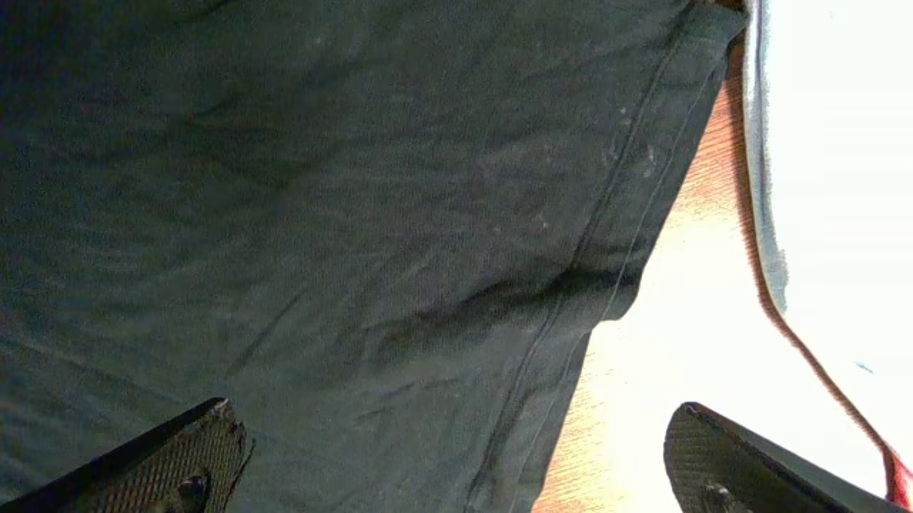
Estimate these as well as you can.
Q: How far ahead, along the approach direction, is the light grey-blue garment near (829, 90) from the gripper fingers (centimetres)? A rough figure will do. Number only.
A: 15
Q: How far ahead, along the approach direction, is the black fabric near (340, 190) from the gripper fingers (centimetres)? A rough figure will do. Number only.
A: 15
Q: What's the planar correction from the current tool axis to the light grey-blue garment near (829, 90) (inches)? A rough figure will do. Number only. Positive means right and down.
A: 7, -2
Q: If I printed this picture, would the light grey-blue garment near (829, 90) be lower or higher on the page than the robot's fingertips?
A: higher
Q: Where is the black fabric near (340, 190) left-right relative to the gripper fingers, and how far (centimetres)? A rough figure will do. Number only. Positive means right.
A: -6
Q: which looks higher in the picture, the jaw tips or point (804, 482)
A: the jaw tips
